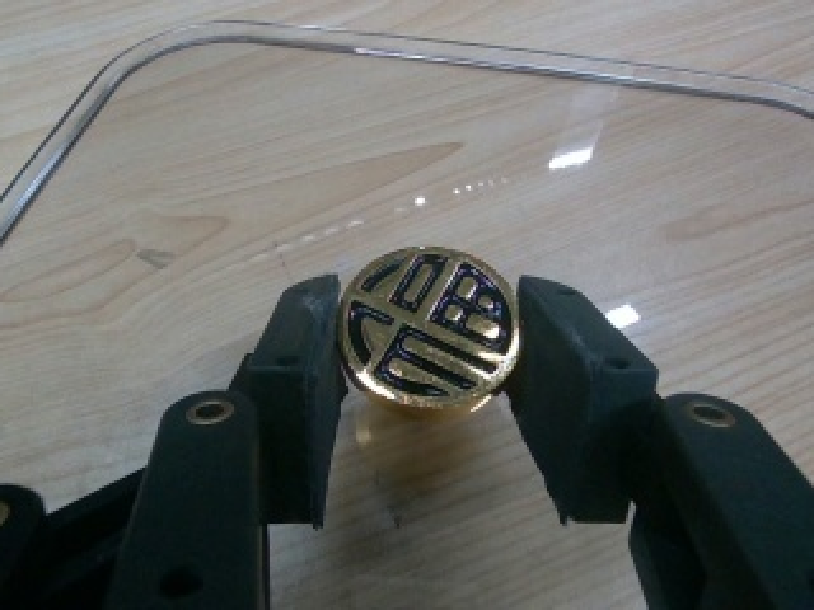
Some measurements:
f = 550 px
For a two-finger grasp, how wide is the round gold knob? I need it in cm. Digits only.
2.8
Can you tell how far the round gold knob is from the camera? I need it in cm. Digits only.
8.8
